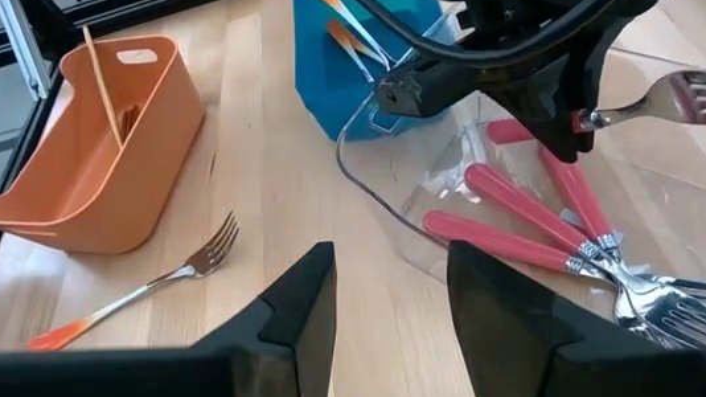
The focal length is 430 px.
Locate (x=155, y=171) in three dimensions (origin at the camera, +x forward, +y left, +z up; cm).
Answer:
(36.0, 16.8, 2.3)

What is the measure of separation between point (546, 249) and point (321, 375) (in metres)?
0.234

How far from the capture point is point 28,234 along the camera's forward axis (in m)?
0.311

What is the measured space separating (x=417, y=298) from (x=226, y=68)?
0.344 metres

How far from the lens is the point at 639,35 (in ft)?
1.227

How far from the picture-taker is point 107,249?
0.348 metres

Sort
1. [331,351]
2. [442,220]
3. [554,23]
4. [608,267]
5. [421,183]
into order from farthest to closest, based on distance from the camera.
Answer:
[421,183] > [442,220] > [608,267] > [554,23] > [331,351]

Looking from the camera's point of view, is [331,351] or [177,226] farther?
[177,226]

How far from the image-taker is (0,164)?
18.92 inches

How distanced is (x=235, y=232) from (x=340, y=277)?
0.337 feet

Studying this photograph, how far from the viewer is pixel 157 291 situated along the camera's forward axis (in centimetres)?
34.2

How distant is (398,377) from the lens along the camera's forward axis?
10.56 inches

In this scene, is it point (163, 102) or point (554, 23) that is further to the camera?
point (163, 102)

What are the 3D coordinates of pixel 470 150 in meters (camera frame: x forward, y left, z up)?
(0.349, -0.094, 0.039)

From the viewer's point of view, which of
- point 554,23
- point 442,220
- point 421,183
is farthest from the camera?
point 421,183

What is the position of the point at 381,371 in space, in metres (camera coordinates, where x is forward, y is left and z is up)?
(0.273, -0.018, -0.110)

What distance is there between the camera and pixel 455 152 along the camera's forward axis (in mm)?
351

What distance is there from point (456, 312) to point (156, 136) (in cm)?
33.1

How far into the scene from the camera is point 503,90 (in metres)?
0.235

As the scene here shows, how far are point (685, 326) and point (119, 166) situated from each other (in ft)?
1.237

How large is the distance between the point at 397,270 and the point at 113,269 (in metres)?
0.247

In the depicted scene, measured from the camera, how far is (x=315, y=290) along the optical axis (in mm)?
77

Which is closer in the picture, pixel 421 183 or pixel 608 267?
pixel 608 267
